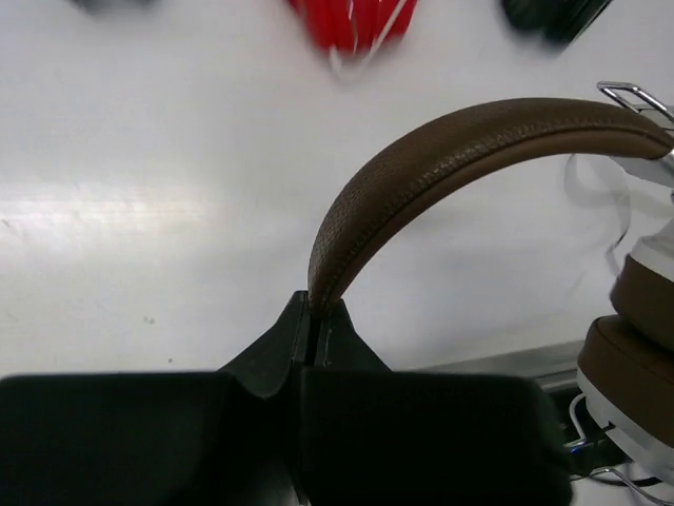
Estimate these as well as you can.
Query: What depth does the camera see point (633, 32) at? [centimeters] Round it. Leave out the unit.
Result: 51
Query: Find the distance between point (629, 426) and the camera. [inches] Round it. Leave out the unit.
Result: 6
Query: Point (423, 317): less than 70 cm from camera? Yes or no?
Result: Yes.
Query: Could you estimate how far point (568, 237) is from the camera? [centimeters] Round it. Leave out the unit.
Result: 49
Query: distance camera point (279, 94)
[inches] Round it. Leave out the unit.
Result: 15
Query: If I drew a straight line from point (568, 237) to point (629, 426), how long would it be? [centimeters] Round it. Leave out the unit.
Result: 38
